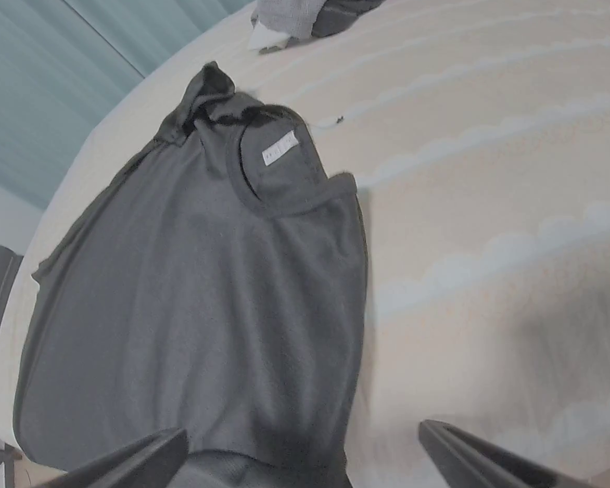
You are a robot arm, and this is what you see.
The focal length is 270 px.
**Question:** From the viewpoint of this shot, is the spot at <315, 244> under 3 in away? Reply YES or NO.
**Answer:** NO.

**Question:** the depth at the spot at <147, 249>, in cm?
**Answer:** I'd estimate 22.5 cm.

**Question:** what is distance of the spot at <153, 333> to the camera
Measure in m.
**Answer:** Close to 0.173 m.

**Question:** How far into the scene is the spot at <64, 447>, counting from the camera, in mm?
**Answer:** About 170 mm from the camera.

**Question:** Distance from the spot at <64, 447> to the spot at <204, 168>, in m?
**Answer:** I get 0.329 m.

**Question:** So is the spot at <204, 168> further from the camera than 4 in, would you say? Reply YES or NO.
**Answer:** YES.

